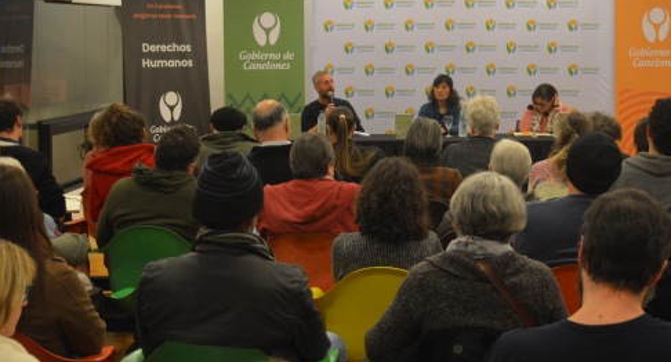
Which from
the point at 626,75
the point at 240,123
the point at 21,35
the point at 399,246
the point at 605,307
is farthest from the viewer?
the point at 626,75

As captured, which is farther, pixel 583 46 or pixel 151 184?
pixel 583 46

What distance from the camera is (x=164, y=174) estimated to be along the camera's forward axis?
15.7ft

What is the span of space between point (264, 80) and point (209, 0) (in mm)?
1457

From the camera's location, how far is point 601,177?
401cm

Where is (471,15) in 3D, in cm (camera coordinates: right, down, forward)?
(153, -185, 1175)

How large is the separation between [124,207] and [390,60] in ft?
24.4

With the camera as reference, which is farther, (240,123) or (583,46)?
(583,46)

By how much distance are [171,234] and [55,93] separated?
6.23 metres

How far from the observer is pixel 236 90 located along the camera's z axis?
11513mm

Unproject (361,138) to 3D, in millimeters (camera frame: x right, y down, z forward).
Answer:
(190, -312, 7807)

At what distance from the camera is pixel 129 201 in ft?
15.6

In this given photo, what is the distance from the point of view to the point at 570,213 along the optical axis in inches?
156

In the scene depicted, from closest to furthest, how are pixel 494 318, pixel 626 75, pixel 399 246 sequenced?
pixel 494 318 < pixel 399 246 < pixel 626 75

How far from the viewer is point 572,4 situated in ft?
37.8

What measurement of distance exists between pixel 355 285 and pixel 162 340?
0.86 metres

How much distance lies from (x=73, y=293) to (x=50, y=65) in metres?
7.10

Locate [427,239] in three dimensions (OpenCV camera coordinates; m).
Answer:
(0.35, 0.22, 3.97)

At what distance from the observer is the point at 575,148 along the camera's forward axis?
4.10 metres

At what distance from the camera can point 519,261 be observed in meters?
2.89

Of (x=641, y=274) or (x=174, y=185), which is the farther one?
(x=174, y=185)

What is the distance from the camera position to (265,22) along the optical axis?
11.5m

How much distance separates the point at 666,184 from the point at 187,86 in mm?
7808
